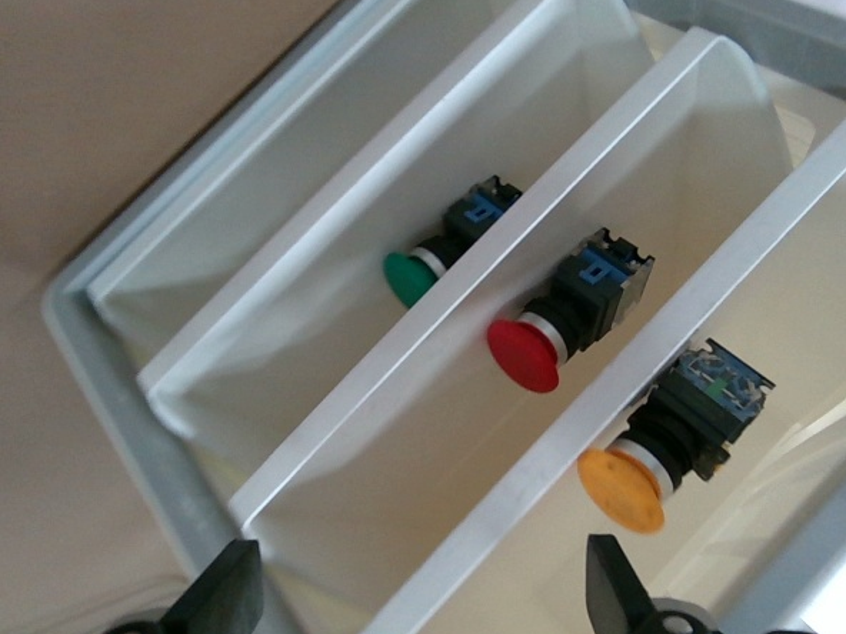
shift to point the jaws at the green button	Left: 15 millimeters; up: 83 millimeters
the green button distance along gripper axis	113 millimeters
